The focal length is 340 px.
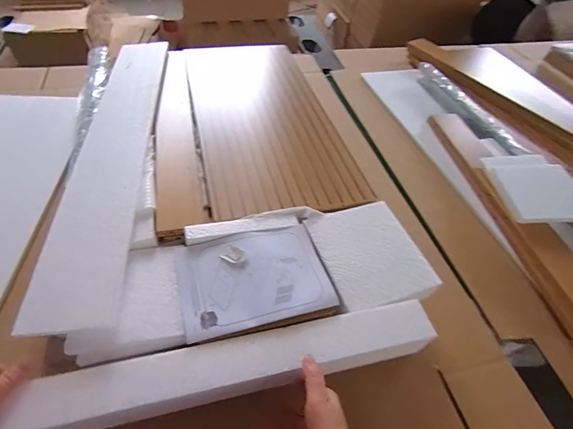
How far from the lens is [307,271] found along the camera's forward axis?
1.684 feet

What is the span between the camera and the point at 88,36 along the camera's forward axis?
218.0 cm

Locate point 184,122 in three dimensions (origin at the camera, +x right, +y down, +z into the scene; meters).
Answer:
(-0.232, -0.209, 0.742)

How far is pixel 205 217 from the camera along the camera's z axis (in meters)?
0.58

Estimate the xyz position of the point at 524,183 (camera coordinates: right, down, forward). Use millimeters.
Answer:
(506, -67, 760)

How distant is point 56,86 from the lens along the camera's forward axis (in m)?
1.07

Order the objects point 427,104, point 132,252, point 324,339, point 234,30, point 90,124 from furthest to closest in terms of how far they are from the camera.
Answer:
point 234,30 → point 427,104 → point 90,124 → point 132,252 → point 324,339

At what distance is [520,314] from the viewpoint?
2.089 feet

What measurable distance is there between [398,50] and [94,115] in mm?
1088

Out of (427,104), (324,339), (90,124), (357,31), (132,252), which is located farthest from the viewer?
(357,31)

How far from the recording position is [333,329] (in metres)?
0.47

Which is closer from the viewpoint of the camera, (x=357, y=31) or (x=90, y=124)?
(x=90, y=124)

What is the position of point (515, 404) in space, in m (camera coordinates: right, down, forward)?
(0.350, 0.292, 0.544)

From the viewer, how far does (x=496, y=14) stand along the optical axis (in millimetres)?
1830

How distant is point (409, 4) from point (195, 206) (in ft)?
7.18

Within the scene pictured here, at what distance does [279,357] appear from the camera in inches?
17.18

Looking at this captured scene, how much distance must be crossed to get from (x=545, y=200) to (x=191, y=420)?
78.8 cm

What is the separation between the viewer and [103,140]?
25.54 inches

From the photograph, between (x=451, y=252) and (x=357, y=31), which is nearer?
(x=451, y=252)

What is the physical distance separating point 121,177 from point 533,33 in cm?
205.0

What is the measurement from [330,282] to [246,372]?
175mm

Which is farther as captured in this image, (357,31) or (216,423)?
(357,31)

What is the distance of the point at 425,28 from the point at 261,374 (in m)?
2.49
